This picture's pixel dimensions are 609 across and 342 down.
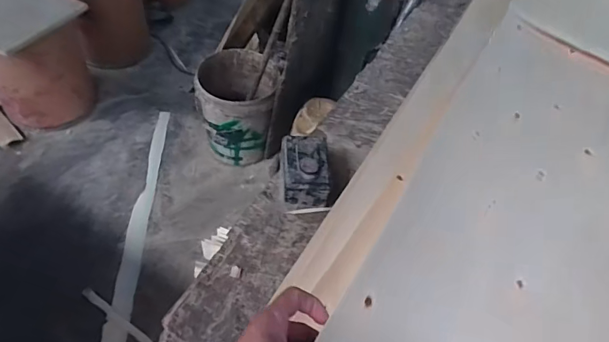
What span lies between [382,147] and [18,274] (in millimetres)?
1202

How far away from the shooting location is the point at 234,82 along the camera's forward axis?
175.1 centimetres

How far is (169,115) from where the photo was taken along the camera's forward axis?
1.92 metres

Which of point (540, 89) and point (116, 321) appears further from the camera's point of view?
point (116, 321)

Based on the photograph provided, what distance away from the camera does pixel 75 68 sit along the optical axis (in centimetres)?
168.4

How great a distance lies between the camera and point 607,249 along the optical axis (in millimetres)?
647

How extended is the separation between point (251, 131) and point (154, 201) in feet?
1.48

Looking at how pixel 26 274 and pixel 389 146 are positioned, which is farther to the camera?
pixel 26 274

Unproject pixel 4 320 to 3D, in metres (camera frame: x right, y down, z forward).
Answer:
(-0.844, 0.423, 1.203)

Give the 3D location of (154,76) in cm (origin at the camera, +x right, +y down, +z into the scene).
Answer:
(-69.8, -43.9, 198.9)

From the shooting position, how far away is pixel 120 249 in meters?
1.48

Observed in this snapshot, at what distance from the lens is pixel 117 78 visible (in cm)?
192.7

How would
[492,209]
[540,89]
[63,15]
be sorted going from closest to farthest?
[492,209] → [540,89] → [63,15]

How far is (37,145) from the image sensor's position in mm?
1687

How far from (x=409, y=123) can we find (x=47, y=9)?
1.34 metres

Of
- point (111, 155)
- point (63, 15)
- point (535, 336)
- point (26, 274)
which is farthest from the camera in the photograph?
point (111, 155)

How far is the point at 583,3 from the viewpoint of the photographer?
1.01 m

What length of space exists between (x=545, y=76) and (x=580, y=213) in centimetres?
32.1

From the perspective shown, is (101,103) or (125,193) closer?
(125,193)

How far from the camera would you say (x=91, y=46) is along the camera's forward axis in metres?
1.75

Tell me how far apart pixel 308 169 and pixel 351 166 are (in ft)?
0.42

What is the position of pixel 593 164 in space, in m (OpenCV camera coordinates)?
(0.513, -0.012, 0.760)

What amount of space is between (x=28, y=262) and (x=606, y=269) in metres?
1.49
